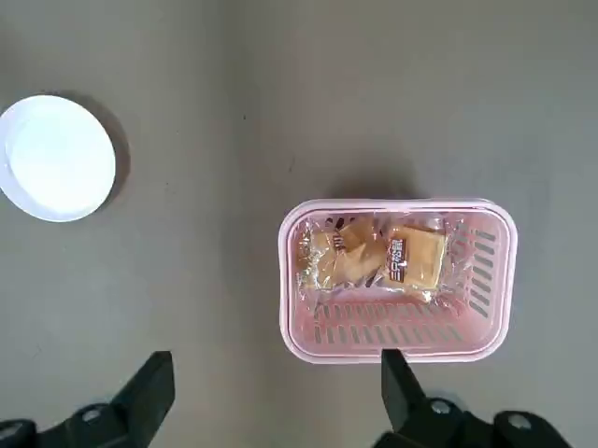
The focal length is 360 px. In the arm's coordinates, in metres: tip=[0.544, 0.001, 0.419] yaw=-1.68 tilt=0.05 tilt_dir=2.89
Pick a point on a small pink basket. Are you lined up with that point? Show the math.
Small pink basket: pixel (349, 330)
Going straight down, the gripper lands at: (294, 235)
Gap right in the picture ≈ 0.072 m
Gap up in the picture ≈ -0.144 m
Picture right, in the arm's axes = (cos(yaw), sin(yaw)) = (cos(-1.68), sin(-1.68)) = (-0.109, -0.994)
Picture up, in the arm's axes = (-sin(yaw), cos(yaw)) = (0.994, -0.109)
Move = gap right × picture right + gap up × picture up = 0.072 × (-0.109, -0.994) + (-0.144) × (0.994, -0.109) = (-0.151, -0.056) m
New position = tip + move = (0.544, 0.001) + (-0.151, -0.056) = (0.393, -0.055) m
Distance to move = √((-0.151)² + (-0.056)²) = 0.161 m
Lined up (within 0.02 m)? 0.161 ≥ 0.02, so no
